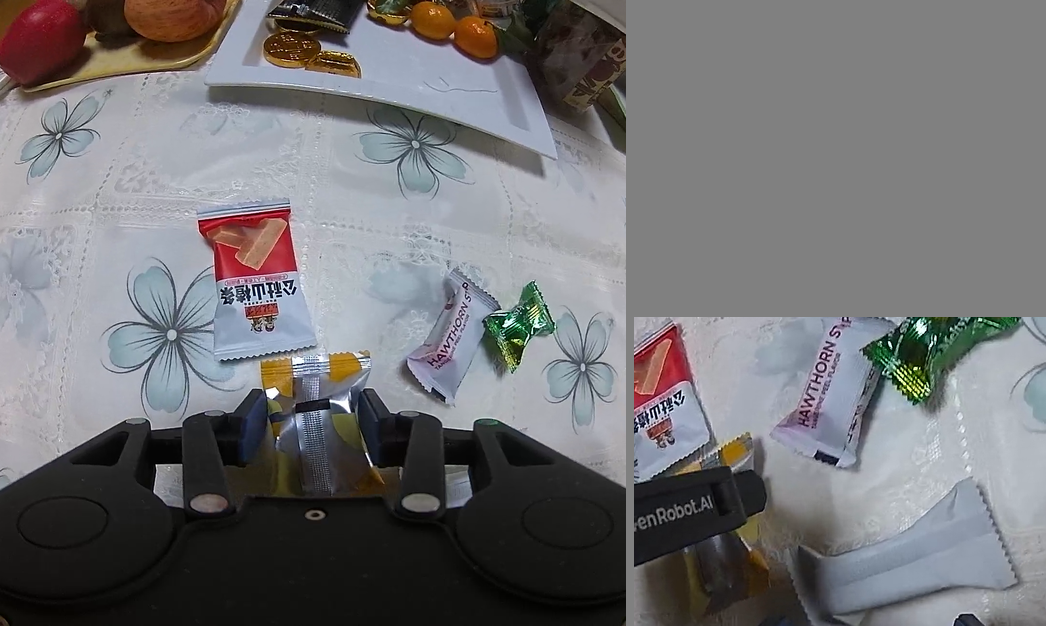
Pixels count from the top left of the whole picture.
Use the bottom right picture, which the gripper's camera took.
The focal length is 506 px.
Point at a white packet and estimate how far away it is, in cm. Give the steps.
Position in the image: (904, 563)
Edges: (802, 601), (999, 528)
Size in the image = sqrt((999 - 802)^2 + (601 - 528)^2) = 210 px
Actual size: about 8.7 cm
Depth = focal length * actual size / size in the image = 506 * 8.7 / 210 = 21.0 cm
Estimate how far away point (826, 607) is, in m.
0.209
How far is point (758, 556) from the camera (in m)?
0.212
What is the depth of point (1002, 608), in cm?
18.7
